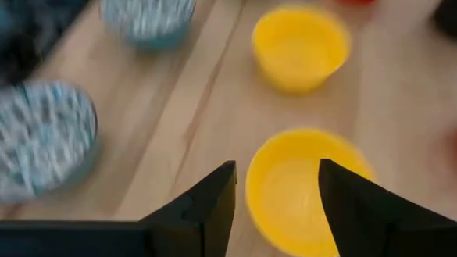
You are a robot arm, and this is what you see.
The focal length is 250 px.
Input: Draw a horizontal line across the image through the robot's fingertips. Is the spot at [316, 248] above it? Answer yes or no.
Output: no
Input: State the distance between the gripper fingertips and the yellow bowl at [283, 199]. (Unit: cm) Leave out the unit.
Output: 15.4
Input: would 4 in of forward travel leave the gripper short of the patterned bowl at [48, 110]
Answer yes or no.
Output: yes
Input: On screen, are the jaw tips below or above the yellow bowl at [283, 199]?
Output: above
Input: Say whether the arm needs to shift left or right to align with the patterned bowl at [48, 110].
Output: left
